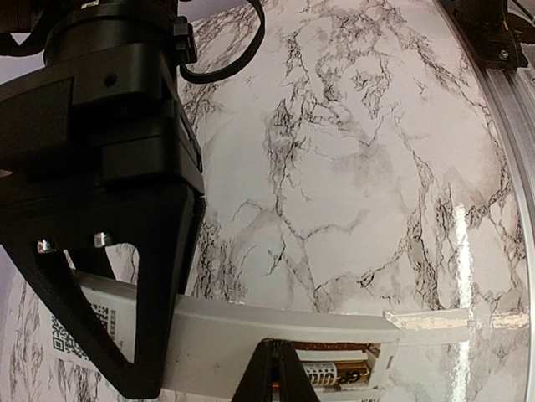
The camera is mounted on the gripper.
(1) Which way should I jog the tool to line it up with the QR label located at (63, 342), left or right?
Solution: Left.
